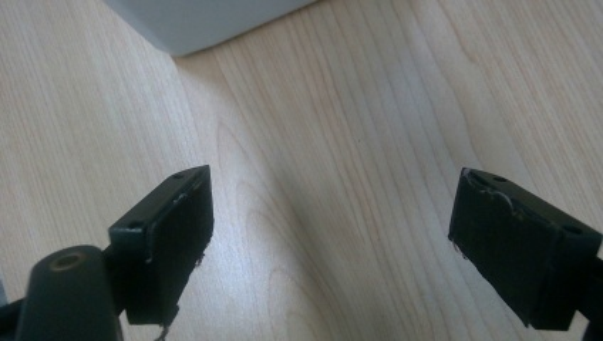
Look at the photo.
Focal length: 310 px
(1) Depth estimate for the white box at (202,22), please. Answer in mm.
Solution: 131 millimetres
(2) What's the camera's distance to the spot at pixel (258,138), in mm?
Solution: 153 millimetres
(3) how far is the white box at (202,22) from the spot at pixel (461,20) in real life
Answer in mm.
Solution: 126 millimetres
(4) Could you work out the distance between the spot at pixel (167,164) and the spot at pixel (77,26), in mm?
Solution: 88 millimetres
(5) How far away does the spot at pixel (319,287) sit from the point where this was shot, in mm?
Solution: 146 millimetres
